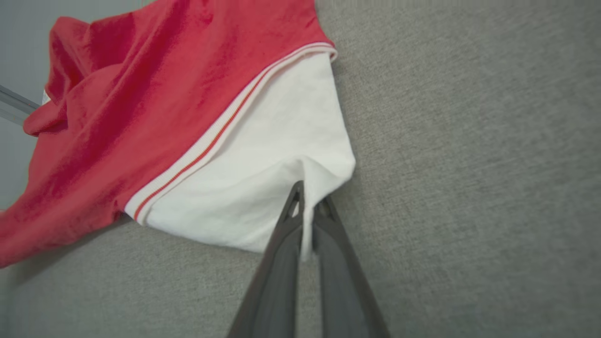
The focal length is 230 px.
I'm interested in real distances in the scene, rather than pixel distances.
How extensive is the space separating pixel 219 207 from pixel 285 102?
6.4 centimetres

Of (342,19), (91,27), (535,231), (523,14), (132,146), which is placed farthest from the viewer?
(91,27)

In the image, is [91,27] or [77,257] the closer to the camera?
[77,257]

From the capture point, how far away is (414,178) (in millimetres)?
98

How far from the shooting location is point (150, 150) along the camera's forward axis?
6.29 inches

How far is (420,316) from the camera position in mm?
88

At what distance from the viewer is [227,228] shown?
0.116 meters

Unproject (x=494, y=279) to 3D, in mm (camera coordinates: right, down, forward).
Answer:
(70, 40, 80)

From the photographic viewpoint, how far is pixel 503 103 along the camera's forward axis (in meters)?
0.092

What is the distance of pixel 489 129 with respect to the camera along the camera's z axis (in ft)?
0.300

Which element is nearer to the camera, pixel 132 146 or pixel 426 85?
pixel 426 85

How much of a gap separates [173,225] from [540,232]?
16.3cm

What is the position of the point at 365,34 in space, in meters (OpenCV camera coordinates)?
(0.038, -0.077, 0.133)

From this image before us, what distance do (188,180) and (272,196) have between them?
0.061 meters

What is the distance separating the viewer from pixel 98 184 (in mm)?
168

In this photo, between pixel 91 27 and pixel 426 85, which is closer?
pixel 426 85

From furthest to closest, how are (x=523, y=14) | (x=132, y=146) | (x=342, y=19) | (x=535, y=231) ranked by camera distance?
1. (x=132, y=146)
2. (x=342, y=19)
3. (x=523, y=14)
4. (x=535, y=231)

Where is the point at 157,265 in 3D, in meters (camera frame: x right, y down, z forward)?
(-0.092, 0.063, 0.147)

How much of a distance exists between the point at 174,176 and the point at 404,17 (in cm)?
16.2

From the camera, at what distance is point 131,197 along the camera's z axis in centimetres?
14.5

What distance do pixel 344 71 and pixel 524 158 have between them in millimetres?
91

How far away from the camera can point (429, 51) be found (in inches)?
4.41

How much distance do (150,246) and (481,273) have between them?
182 millimetres
